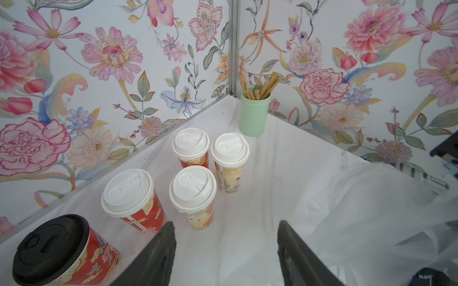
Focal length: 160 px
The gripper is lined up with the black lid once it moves 262 millimeters to the left and 150 millimeters down.
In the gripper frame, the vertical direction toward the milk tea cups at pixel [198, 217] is down.
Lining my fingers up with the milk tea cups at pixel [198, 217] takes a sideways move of 57 millimeters to the left.
